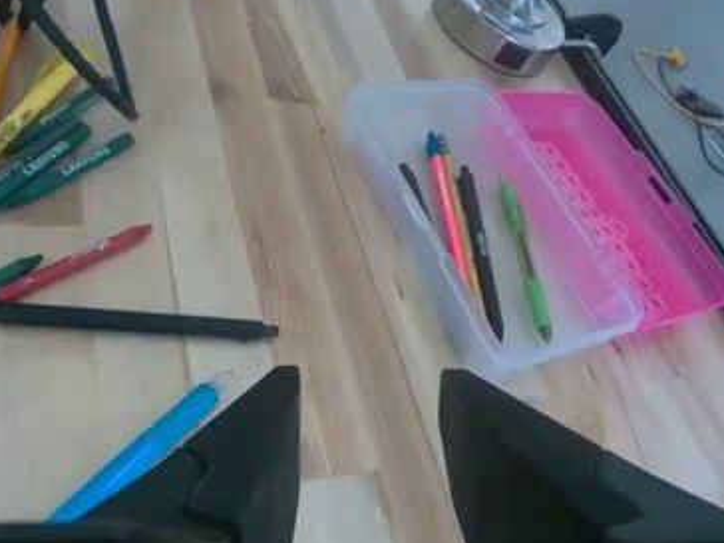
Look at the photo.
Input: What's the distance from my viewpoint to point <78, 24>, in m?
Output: 0.405
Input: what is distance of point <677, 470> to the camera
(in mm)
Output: 416
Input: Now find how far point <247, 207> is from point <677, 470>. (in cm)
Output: 31.2
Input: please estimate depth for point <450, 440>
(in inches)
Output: 4.0
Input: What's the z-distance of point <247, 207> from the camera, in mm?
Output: 381
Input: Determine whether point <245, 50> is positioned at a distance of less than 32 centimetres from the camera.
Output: No
